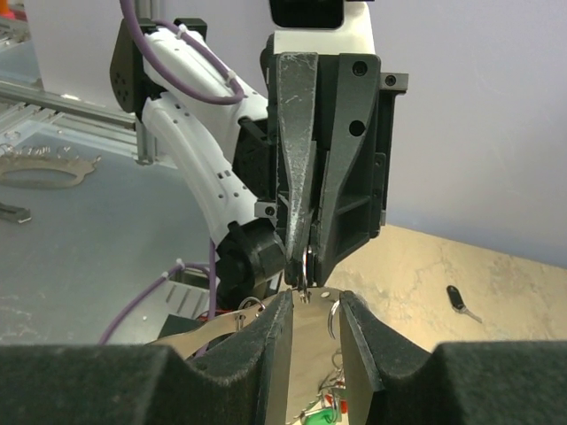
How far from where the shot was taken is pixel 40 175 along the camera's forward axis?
675mm

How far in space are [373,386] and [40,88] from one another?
3.614 ft

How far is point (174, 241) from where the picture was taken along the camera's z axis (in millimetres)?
615

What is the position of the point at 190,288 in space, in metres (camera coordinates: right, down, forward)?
(-0.129, 0.106, 0.553)

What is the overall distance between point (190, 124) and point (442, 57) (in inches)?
15.57

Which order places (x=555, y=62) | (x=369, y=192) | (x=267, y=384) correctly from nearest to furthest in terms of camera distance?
(x=267, y=384) → (x=369, y=192) → (x=555, y=62)

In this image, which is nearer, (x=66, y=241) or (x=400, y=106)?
(x=66, y=241)

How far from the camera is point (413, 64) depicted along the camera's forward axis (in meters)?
0.590

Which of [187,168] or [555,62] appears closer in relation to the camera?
[187,168]

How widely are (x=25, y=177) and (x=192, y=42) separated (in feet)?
1.370

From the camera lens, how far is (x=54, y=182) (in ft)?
2.185

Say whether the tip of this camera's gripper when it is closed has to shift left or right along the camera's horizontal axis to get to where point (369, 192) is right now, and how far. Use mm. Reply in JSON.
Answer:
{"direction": "right", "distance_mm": 37}

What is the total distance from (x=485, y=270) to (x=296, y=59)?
642mm

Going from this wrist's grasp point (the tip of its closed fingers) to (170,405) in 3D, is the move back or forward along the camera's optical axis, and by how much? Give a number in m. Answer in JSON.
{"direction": "back", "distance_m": 0.104}

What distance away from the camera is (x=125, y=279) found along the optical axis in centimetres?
54.8

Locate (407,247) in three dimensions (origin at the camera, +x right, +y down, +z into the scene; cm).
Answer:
(23.3, 6.6, 70.4)

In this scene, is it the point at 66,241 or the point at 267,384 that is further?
the point at 66,241

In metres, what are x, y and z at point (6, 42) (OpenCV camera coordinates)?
(-0.747, -0.461, 1.118)

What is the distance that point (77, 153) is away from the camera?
0.732 metres

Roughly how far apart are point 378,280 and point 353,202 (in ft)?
1.526

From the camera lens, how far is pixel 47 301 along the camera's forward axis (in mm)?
504

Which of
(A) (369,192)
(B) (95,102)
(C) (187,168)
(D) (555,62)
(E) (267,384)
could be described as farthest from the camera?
(B) (95,102)

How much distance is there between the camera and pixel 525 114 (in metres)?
0.602

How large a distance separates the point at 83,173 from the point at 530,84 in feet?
2.476

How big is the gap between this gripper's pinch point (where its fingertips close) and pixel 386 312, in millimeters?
474

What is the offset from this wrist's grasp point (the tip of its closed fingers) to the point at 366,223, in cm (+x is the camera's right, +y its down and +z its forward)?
(3.5, -3.1, 7.2)

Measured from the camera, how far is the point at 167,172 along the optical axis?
2.443 feet
